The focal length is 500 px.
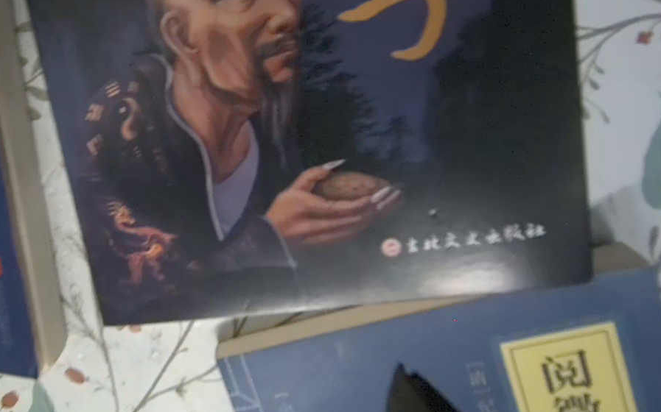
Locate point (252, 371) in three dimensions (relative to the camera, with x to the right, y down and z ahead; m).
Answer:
(-0.029, 0.053, 0.181)

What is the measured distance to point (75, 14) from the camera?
0.13m

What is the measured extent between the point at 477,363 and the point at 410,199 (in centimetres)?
5.7

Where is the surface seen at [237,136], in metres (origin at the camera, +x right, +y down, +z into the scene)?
(-0.029, -0.020, 0.149)

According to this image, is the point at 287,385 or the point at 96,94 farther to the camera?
the point at 287,385

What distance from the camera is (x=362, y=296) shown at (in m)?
0.17

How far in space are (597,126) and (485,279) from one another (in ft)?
0.18

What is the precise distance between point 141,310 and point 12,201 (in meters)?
0.06

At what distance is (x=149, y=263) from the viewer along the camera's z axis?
15.9 cm

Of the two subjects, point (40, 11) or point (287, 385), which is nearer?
point (40, 11)

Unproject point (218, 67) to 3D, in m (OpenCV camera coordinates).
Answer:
(-0.034, -0.039, 0.142)

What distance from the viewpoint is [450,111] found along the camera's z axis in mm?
153

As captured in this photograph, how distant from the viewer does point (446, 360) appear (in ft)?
0.61

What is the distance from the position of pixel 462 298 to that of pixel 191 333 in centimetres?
9.2

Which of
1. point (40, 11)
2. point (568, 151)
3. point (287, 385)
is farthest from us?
point (287, 385)

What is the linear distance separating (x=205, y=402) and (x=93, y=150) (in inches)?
3.99

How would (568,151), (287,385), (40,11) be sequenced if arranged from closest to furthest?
(40,11) → (568,151) → (287,385)

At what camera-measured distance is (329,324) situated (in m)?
0.18

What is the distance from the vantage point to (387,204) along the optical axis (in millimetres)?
161

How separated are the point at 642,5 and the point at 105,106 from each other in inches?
6.30

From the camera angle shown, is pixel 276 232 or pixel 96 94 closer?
pixel 96 94

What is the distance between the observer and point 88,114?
0.14 m

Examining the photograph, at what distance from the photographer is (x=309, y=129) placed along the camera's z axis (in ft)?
0.49
